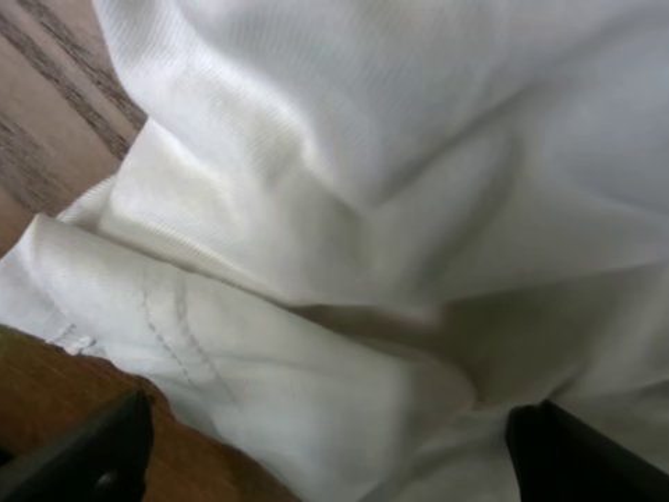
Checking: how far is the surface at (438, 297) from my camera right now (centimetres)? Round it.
9

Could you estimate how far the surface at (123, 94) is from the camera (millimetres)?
78

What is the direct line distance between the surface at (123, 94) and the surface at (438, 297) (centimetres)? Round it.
7

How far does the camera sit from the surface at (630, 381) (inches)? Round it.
3

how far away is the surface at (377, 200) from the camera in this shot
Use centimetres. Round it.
8

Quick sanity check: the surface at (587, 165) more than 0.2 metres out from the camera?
no

